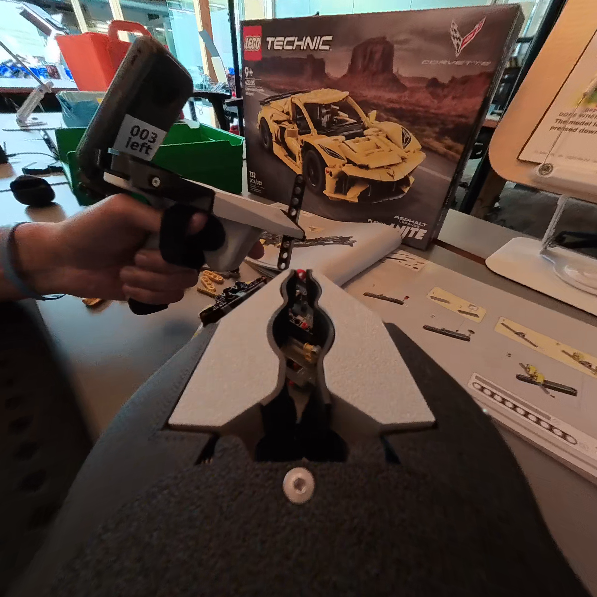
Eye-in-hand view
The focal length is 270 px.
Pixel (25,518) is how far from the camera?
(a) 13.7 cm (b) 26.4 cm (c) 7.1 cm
a
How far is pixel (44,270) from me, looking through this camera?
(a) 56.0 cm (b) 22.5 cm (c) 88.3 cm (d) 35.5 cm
b
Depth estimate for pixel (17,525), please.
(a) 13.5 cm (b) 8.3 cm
a
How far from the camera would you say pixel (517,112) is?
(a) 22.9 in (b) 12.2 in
b
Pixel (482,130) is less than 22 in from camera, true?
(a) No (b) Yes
a
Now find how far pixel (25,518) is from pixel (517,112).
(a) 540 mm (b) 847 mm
a
